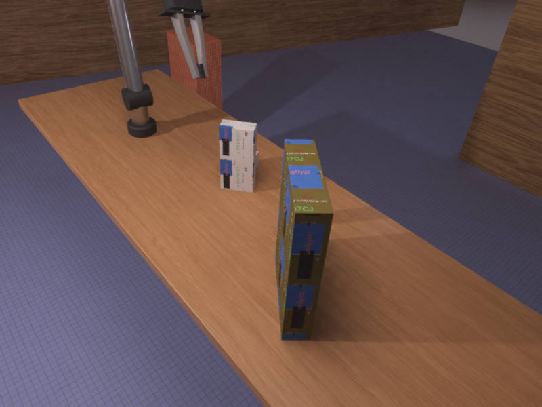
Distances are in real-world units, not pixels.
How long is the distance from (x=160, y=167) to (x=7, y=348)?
1.029 meters

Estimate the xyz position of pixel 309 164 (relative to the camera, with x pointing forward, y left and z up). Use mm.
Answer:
(678, -63, 63)

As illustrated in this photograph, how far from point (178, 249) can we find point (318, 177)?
0.420 meters

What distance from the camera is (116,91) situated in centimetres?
156.0

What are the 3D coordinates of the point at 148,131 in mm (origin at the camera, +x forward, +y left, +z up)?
(1296, 376, 222)

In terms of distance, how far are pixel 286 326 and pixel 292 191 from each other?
262mm

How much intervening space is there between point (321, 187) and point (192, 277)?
0.381m

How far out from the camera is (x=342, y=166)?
2707 mm

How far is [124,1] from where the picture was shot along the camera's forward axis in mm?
1125

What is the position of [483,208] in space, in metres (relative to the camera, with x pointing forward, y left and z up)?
(2.429, -1.223, -0.029)

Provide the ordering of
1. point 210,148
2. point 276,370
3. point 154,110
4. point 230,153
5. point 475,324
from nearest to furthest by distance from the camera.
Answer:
point 276,370 < point 475,324 < point 230,153 < point 210,148 < point 154,110

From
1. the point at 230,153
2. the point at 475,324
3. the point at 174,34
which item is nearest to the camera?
the point at 475,324

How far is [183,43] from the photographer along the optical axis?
2.709 ft

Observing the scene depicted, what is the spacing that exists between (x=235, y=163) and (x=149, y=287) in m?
1.026

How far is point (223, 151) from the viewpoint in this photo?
104.6cm

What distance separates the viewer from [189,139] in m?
1.311

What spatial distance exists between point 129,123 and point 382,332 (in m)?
0.957

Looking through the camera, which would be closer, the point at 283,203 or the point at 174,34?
the point at 283,203

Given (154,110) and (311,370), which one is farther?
(154,110)

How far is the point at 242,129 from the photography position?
1.000 metres

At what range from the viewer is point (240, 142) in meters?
1.023

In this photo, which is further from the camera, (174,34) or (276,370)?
(174,34)

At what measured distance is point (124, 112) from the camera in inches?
56.23
